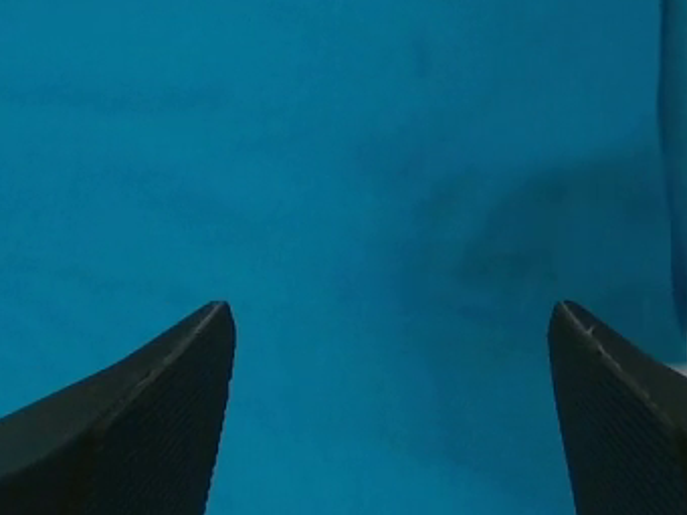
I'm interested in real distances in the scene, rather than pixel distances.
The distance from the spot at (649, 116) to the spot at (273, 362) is 5.0 inches.
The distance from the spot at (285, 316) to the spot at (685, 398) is 5.8 inches.
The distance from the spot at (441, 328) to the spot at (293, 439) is 2.5 inches.
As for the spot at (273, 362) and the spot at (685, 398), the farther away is the spot at (273, 362).
